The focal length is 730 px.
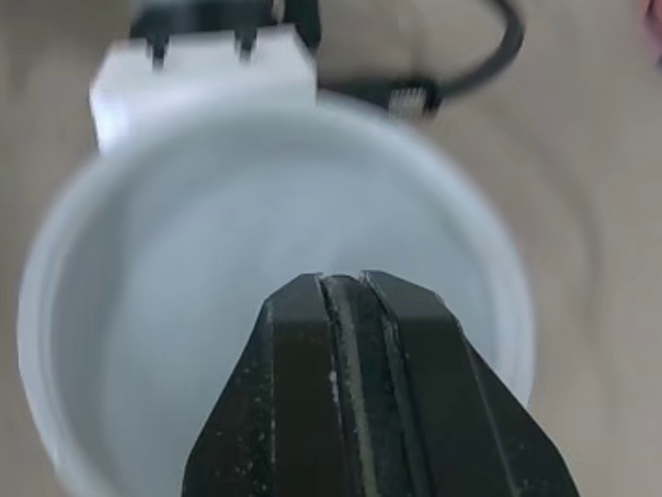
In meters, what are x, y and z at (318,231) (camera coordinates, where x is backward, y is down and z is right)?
(-0.116, -0.003, -0.002)

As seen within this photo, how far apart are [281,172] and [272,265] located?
0.015 m

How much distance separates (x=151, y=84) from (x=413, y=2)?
0.158m

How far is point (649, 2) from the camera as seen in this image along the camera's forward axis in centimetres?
29.5

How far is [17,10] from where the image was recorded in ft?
0.849

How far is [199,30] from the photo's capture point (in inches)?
7.99

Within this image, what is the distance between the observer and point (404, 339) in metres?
0.072

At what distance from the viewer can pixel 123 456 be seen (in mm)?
99

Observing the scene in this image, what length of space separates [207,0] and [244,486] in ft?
0.564

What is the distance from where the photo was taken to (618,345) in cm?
26.4

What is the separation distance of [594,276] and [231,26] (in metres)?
0.158

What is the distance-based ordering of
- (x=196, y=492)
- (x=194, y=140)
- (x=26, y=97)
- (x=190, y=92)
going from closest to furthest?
1. (x=196, y=492)
2. (x=194, y=140)
3. (x=190, y=92)
4. (x=26, y=97)

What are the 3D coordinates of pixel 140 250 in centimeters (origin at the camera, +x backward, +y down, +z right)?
(-10.6, 0.0, -2.8)

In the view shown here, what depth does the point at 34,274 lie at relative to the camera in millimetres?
97

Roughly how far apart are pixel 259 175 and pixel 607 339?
0.620ft

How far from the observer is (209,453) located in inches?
2.50

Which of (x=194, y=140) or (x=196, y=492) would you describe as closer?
(x=196, y=492)

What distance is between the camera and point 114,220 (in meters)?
0.102

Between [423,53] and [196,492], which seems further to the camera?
[423,53]

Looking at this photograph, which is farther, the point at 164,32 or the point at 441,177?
the point at 164,32

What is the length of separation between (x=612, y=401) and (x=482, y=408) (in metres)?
0.211

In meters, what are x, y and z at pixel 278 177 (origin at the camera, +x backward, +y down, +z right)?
(-0.115, -0.011, -0.009)

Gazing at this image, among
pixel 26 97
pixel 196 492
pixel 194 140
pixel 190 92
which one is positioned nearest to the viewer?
pixel 196 492
